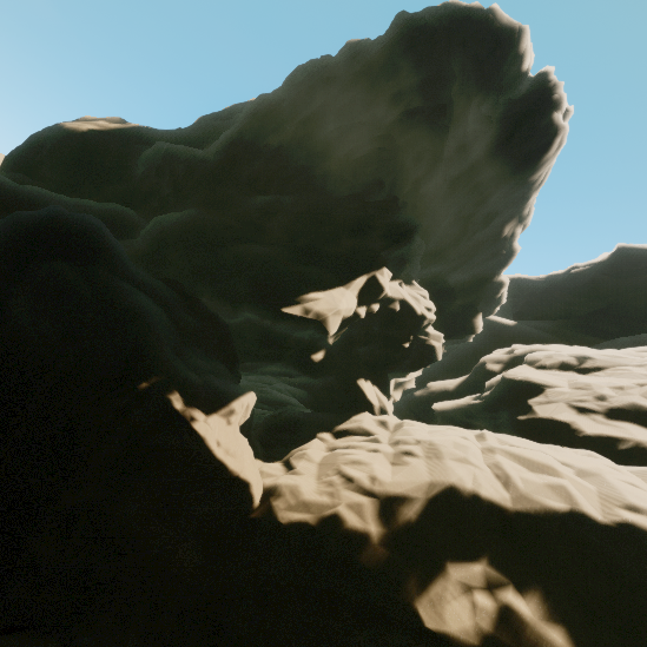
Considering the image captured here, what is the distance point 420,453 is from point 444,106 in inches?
672

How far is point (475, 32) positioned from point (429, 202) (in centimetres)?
986

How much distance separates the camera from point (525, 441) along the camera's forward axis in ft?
41.1

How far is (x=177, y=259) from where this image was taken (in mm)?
14169

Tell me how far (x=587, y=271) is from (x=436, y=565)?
46.0 m

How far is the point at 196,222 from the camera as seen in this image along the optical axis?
48.5 ft

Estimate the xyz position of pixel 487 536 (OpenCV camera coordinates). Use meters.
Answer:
(3.83, 4.99, 9.35)

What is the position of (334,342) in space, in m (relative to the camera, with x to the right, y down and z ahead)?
(0.37, 0.68, 14.53)

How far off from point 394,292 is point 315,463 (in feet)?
27.8

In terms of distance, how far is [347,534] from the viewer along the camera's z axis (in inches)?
348

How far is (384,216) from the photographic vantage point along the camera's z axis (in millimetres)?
16176

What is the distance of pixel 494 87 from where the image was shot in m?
23.7

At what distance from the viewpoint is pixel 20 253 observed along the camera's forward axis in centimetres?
805

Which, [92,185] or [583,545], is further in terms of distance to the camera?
[92,185]

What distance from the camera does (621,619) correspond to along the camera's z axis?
810cm

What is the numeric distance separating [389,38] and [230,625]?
2605 centimetres

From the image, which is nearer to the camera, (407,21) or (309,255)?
(309,255)

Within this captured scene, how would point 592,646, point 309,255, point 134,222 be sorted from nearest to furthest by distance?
1. point 592,646
2. point 309,255
3. point 134,222

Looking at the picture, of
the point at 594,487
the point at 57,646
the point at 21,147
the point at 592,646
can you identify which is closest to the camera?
the point at 592,646

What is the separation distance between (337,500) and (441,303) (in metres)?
22.7

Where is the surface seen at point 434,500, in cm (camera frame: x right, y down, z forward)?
(269, 431, 965)

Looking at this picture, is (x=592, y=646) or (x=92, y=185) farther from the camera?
(x=92, y=185)

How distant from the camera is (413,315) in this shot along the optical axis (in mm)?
17037
